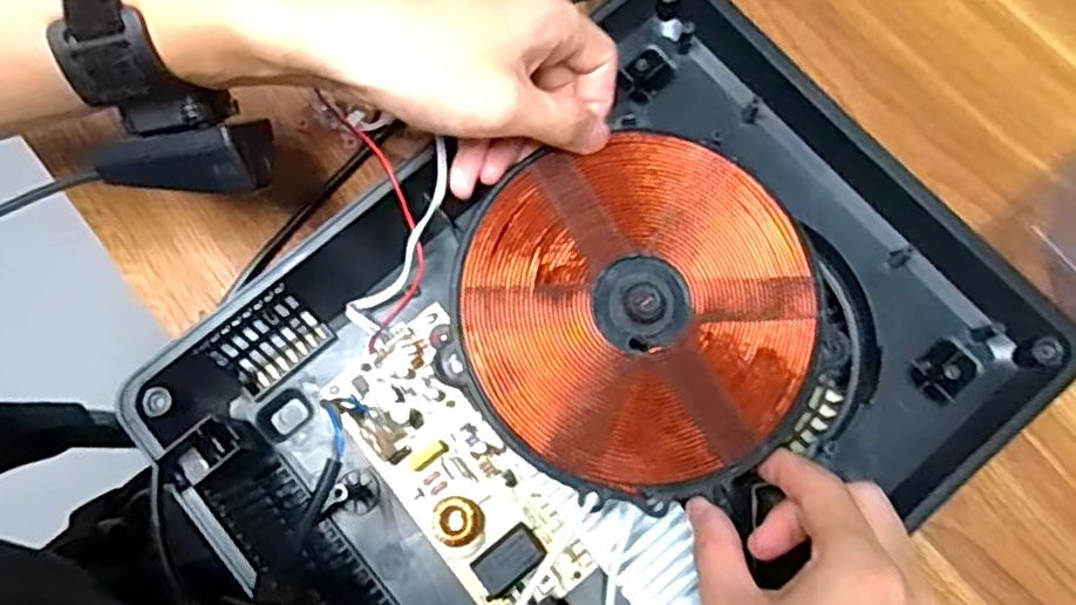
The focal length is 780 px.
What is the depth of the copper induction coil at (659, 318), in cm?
33.3
